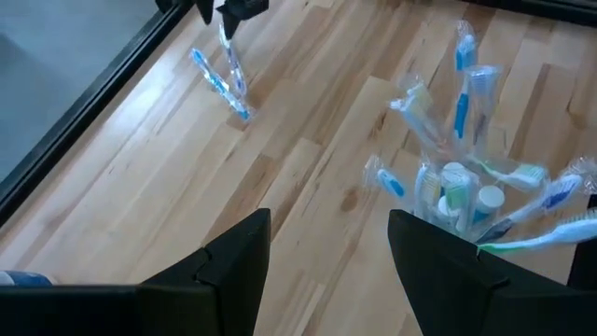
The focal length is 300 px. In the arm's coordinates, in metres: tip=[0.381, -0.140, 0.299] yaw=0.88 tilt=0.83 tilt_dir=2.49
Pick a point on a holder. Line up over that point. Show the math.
Holder: pixel (463, 187)
Where the gripper would land: (321, 296)
Error right in the picture ≈ 0.099 m
Error up in the picture ≈ 0.052 m
Picture right, in the arm's axes = (cos(yaw), sin(yaw)) = (cos(0.88), sin(0.88)) = (0.637, 0.771)
Picture up, in the arm's axes = (-sin(yaw), cos(yaw)) = (-0.771, 0.637)
Move = error right × picture right + error up × picture up = 0.099 × (0.637, 0.771) + 0.052 × (-0.771, 0.637) = (0.023, 0.109) m
New position = tip + move = (0.381, -0.140) + (0.023, 0.109) = (0.404, -0.031) m
Distance to move = √(0.023² + 0.109²) = 0.111 m
Lined up to begin with (within 0.02 m)? 0.111 ≥ 0.02, so no
